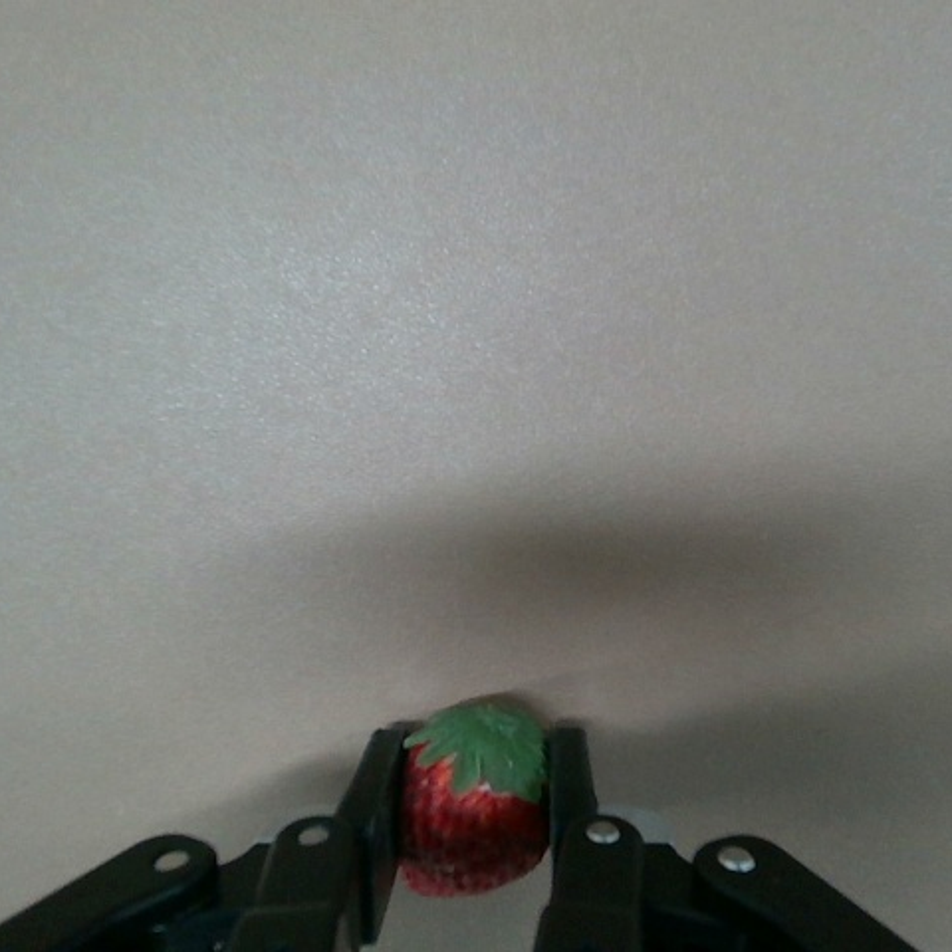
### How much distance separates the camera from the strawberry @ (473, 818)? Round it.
14 centimetres

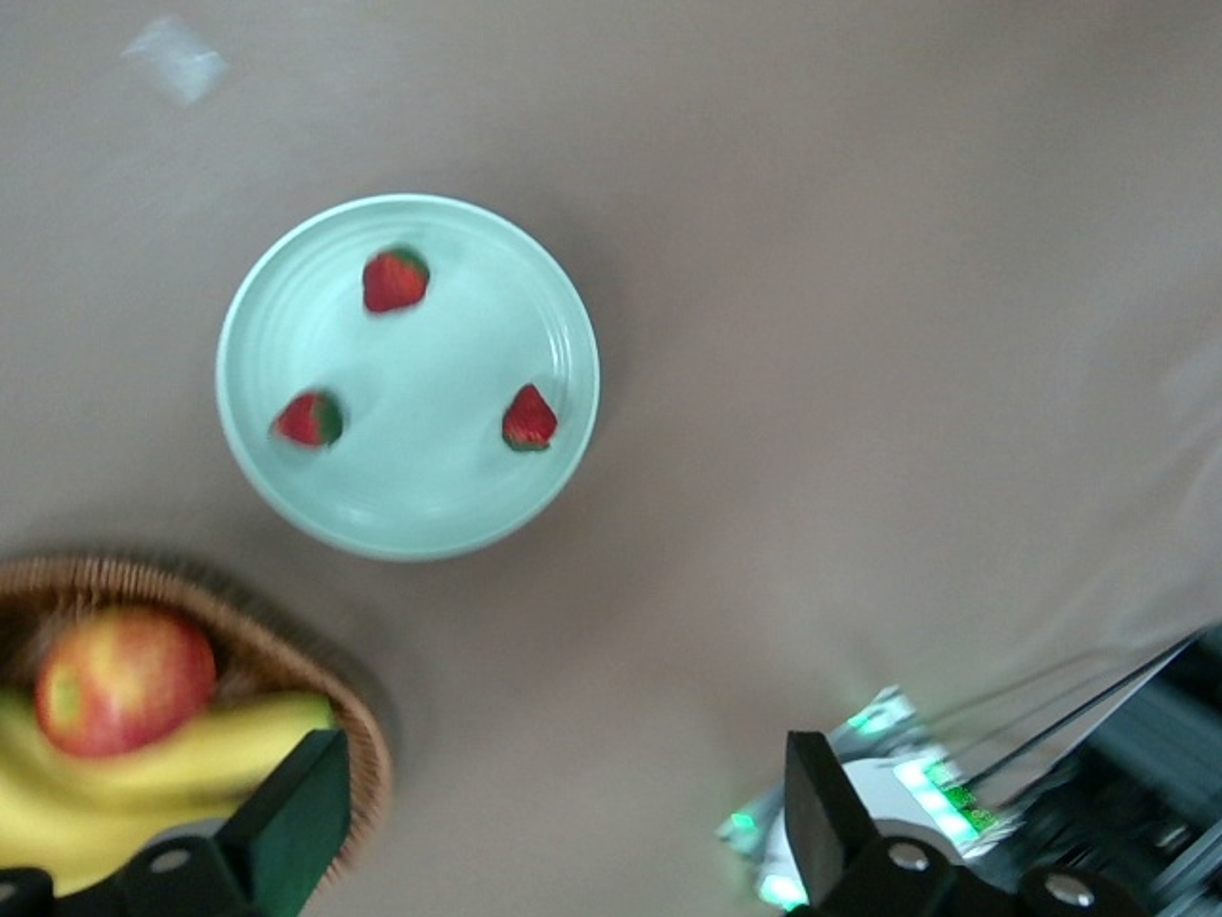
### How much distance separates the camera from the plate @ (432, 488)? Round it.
44 centimetres

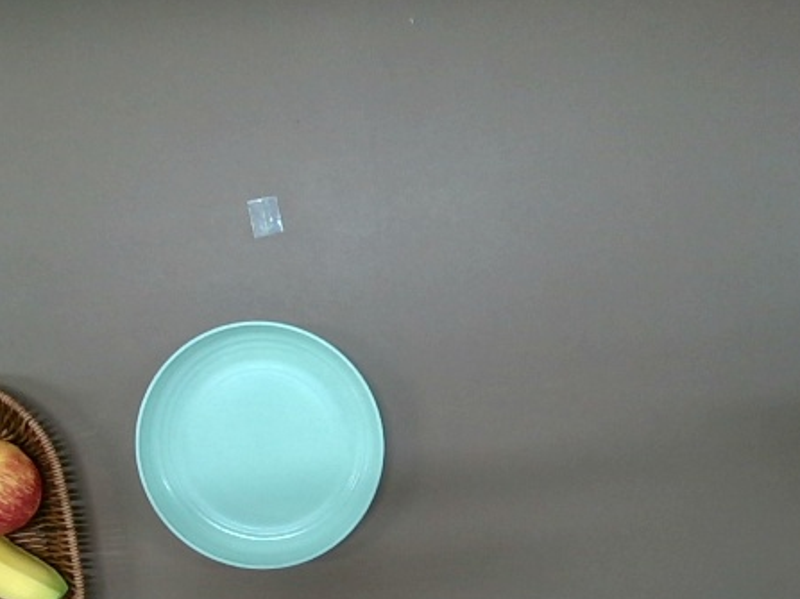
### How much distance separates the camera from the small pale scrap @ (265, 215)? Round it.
55 centimetres

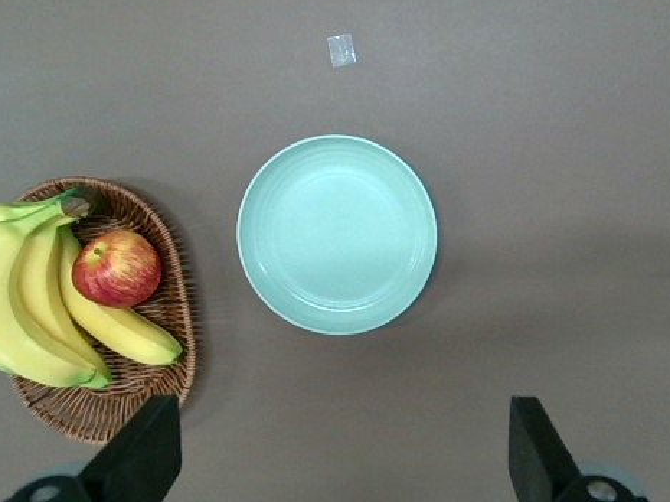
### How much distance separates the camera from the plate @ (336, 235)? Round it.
57 centimetres

